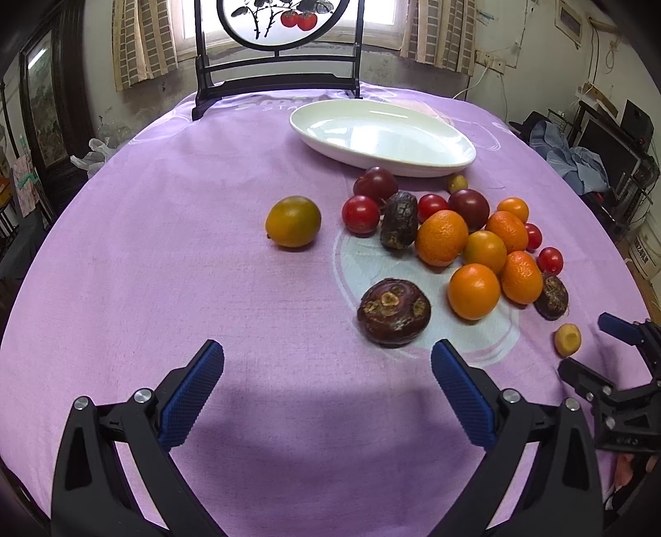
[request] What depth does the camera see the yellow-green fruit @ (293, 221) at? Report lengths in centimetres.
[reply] 17.0 cm
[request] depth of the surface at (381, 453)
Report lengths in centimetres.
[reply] 10.6 cm
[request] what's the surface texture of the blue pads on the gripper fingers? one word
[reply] ridged
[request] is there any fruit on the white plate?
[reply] No, the plate is empty.
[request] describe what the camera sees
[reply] Black gripper fingers with blue pads reach over a purple-covered table holding an empty white plate and a cluster of assorted fruit, in a cluttered room.
